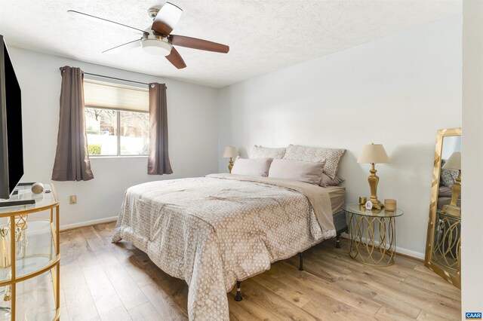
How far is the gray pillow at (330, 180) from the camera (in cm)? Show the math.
Opposite edges: (321, 176), (343, 182)
True size ≈ 26.7 cm
Size in pixels = √((343 − 321)² + (182 − 176)²) = 23 px
Focal length ≈ 240 px
Depth = focal length × true size ÷ size in pixels = 240 × 26.7 ÷ 23 = 278.6 cm
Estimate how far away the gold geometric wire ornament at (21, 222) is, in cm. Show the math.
Opposite edges: (23, 214), (23, 230)
True size ≈ 10.5 cm
Size in pixels = 230 − 214 = 16 px
Depth = focal length × true size ÷ size in pixels = 240 × 10.5 ÷ 16 = 157.5 cm
